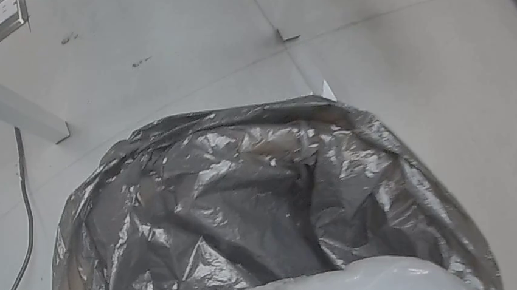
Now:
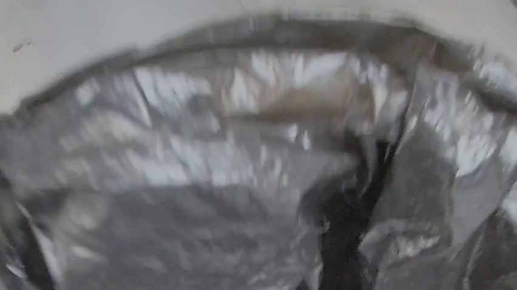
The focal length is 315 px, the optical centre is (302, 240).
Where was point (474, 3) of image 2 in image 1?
[473, 3]
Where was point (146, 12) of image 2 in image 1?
[178, 13]
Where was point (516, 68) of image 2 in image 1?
[507, 65]
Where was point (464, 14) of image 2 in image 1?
[461, 14]
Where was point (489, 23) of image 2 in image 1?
[485, 22]
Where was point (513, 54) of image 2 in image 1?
[505, 52]
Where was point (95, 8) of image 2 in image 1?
[133, 7]
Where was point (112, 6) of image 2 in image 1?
[148, 7]
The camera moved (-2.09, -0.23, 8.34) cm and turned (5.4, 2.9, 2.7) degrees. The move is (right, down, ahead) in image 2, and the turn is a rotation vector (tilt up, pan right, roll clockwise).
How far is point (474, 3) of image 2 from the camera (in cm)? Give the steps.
Same point in image 1: (473, 3)
Lens distortion: too large to triangulate
Depth by eye ≈ 38.6 cm
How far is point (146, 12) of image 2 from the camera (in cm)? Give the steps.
Same point in image 1: (178, 13)
Lens distortion: too large to triangulate
Depth by eye ≈ 29.7 cm
